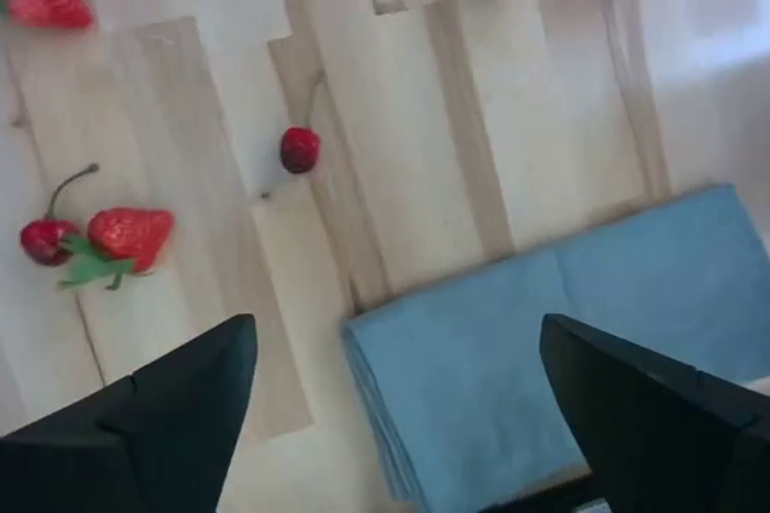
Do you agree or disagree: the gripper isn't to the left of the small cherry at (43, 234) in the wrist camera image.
agree
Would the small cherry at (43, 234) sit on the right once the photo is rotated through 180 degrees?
yes
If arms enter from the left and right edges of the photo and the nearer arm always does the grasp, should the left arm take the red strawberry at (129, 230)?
yes
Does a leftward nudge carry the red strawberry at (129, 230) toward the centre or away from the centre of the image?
away from the centre
